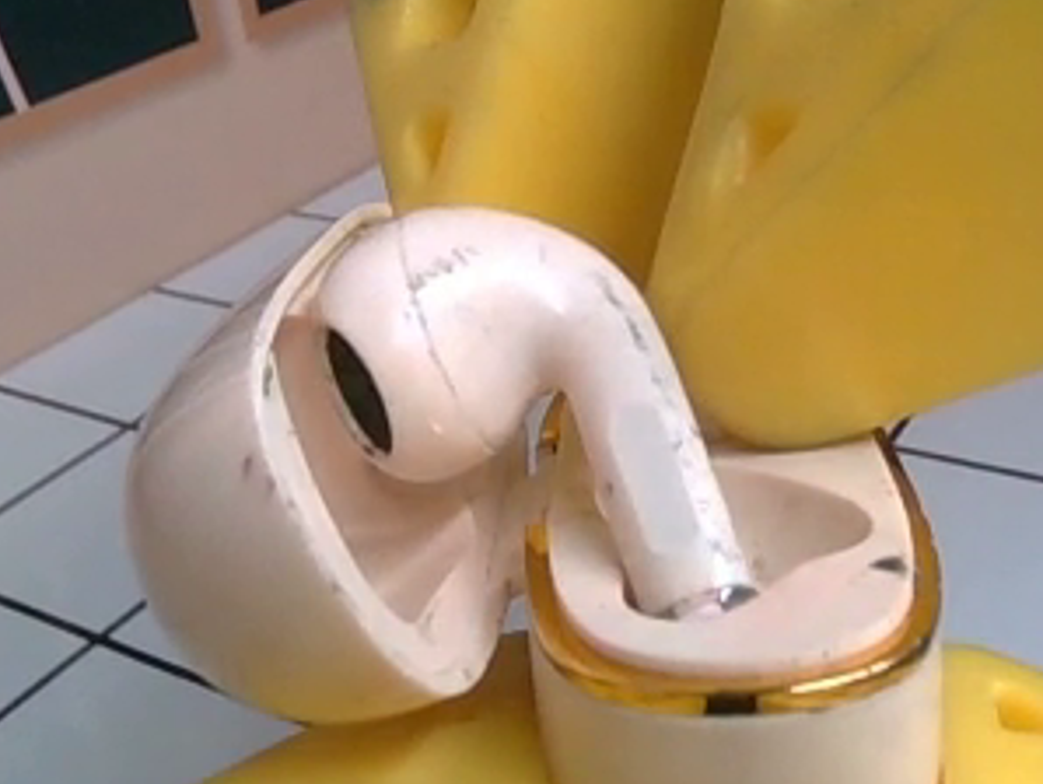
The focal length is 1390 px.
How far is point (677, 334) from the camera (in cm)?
8.3
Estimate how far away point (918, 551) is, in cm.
7.4
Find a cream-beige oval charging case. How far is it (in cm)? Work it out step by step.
Position in the image: (337, 593)
Edge pixels: (221, 325), (437, 698)
Size in pixels = sqrt((437 - 221)^2 + (698 - 325)^2) = 431 px
Physical size ≈ 2.2 cm
Depth = focal length * physical size / size in pixels = 1390 * 2.2 / 431 = 7.1 cm
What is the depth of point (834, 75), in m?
0.079
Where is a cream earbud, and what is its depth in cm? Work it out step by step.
Position in the image: (463, 313)
Edge pixels: (327, 273), (716, 481)
Size in pixels = sqrt((716 - 327)^2 + (481 - 273)^2) = 441 px
Physical size ≈ 2.4 cm
Depth = focal length * physical size / size in pixels = 1390 * 2.4 / 441 = 7.6 cm
